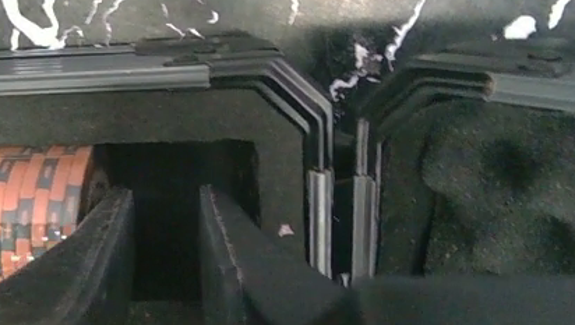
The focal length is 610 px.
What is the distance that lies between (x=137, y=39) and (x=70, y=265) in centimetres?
9.6

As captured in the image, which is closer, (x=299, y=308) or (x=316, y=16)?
(x=299, y=308)

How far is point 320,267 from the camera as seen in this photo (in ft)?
0.305

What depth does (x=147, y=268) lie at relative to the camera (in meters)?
0.161

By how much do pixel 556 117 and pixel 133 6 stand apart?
0.113 meters

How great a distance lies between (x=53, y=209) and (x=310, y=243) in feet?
0.195

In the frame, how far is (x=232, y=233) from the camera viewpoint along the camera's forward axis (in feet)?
0.357

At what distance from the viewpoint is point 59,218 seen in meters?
0.111

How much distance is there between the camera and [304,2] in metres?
0.179

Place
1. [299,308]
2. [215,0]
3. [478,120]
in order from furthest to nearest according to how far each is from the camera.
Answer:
1. [215,0]
2. [478,120]
3. [299,308]

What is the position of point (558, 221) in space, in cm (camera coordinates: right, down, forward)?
(5.4, 1.1, 13.5)

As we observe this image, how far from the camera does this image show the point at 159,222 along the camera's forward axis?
15.8 cm

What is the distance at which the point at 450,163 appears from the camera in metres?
0.138

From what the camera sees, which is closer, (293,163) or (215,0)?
(293,163)

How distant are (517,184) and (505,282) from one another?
0.104 m

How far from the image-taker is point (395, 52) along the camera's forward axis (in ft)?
0.613

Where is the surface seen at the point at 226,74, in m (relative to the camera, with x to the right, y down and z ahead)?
(-0.013, -0.019, 0.131)

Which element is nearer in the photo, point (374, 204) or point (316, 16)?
point (374, 204)

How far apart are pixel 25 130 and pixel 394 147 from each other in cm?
8.0

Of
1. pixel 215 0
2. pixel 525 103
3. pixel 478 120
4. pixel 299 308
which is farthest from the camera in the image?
pixel 215 0

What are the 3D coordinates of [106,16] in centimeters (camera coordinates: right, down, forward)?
(-5.4, -4.4, 17.2)

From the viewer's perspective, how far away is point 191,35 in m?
0.177

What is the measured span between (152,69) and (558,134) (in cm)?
8.3
